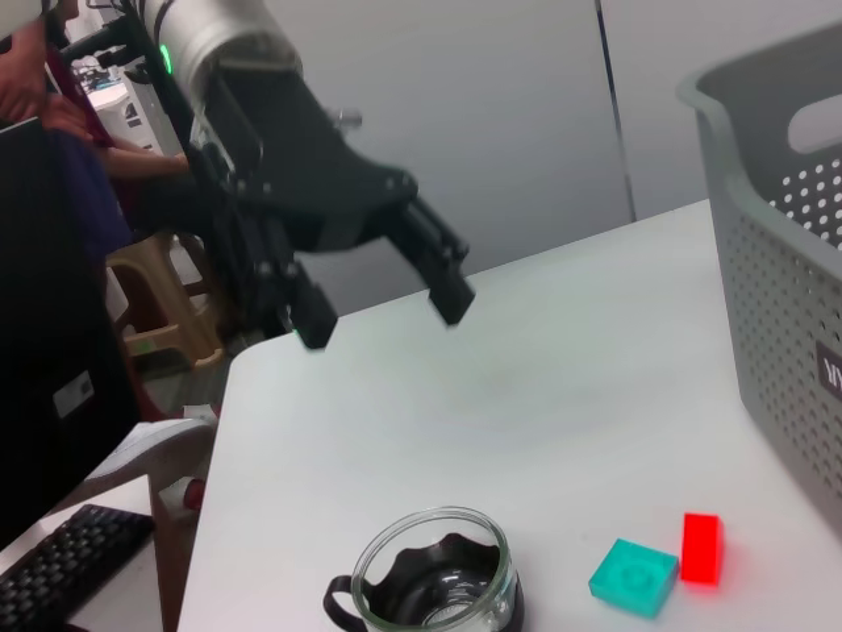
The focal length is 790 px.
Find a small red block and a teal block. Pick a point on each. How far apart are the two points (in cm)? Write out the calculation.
Small red block: pixel (703, 549), depth ≈ 37.0 cm
Teal block: pixel (636, 576), depth ≈ 37.2 cm
Offset in the image plane ≈ 3.3 cm
Depth offset = 37.2 − 37.0 = 0.2 cm
Total distance = √(offset in the image plane² + depth offset²) = √(3.3² + 0.2²) = 3.3 cm
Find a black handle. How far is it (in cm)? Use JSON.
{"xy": [337, 612], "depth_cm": 38.8}
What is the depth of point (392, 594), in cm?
38.6
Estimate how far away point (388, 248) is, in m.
0.827
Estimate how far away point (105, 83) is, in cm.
369.8
